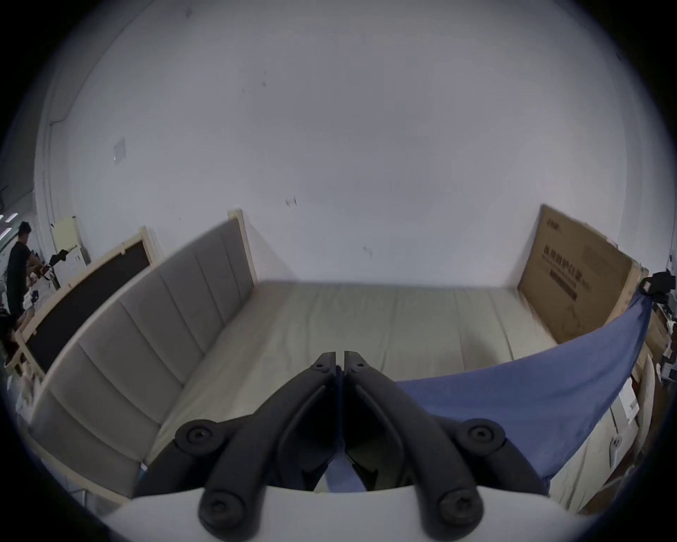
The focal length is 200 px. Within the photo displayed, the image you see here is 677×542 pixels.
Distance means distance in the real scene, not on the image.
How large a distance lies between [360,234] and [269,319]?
522 mm

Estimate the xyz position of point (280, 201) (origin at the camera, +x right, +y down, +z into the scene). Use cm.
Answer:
(-25.5, -30.9, 82.1)

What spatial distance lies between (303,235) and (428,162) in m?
0.625

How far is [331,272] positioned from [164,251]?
1.172 m

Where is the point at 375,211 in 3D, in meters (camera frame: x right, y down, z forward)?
(0.153, -0.251, 0.802)

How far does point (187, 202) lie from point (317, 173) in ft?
2.440

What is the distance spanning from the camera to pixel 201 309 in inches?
23.25

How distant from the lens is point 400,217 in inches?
31.60

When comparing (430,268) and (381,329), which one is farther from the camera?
(430,268)

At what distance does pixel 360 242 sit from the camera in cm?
87.9

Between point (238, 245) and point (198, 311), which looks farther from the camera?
point (238, 245)

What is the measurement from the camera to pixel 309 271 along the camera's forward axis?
98.2cm

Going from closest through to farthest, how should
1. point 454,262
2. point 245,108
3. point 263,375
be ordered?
point 263,375 → point 245,108 → point 454,262

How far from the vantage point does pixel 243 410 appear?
42.7 cm

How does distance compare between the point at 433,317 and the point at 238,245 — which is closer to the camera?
the point at 433,317

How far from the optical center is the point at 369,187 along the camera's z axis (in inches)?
29.73

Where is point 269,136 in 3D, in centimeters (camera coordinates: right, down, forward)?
(-28.6, -56.2, 67.6)

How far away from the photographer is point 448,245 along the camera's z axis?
2.727 feet

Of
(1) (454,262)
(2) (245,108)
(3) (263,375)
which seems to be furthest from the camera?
(1) (454,262)

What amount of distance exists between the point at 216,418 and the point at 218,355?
24.4cm

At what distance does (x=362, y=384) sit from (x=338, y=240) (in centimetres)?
83.1

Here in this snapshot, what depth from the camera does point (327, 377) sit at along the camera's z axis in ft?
0.277

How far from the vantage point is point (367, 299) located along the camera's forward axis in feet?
2.803
